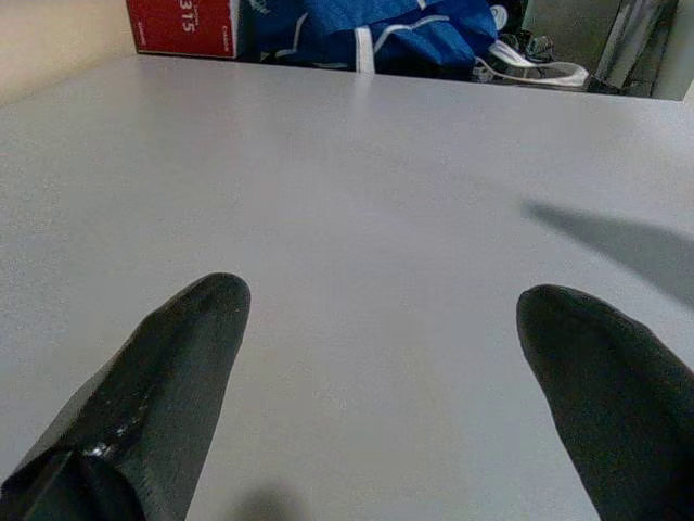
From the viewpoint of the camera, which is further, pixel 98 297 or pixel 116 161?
pixel 116 161

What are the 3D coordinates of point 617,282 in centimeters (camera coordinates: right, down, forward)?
(14.7, 1.2, 24.3)

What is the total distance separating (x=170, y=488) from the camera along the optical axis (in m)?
0.066

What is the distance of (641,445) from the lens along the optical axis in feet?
0.212

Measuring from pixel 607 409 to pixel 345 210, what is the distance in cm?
23.2

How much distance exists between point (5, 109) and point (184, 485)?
1.623 feet

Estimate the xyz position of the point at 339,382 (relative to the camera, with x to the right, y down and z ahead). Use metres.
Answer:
(-0.005, 0.047, 0.173)

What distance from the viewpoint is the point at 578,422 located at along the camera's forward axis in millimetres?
81

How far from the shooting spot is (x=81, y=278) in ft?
0.717

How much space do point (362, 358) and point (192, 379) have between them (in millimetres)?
118

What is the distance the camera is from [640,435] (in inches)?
2.55

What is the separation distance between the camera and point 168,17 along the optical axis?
650 millimetres

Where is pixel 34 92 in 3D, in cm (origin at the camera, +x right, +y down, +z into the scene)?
(-34.2, -18.2, 46.9)

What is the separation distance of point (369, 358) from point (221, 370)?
0.102 m

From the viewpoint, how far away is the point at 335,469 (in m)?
0.144

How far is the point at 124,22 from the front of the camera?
636mm

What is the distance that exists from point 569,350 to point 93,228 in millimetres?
261

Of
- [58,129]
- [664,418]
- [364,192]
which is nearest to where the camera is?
[664,418]

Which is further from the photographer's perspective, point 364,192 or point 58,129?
point 58,129

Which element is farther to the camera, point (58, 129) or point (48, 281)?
point (58, 129)

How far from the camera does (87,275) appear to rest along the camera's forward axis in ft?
0.726

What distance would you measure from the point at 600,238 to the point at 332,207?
17.4 cm

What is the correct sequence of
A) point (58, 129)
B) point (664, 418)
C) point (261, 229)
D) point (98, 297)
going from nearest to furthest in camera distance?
point (664, 418)
point (98, 297)
point (261, 229)
point (58, 129)
